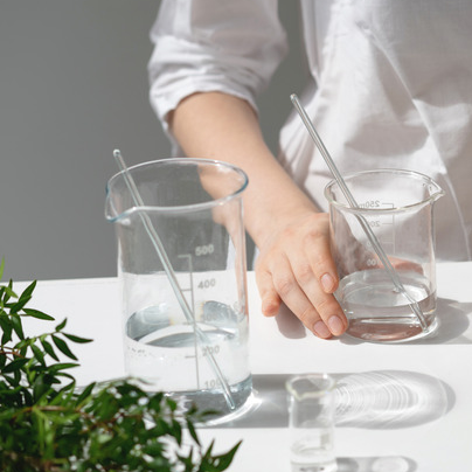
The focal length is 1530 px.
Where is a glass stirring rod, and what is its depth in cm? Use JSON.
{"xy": [361, 217], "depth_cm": 99.8}
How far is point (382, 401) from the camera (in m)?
0.942
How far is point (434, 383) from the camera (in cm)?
96.0
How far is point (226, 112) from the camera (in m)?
1.268
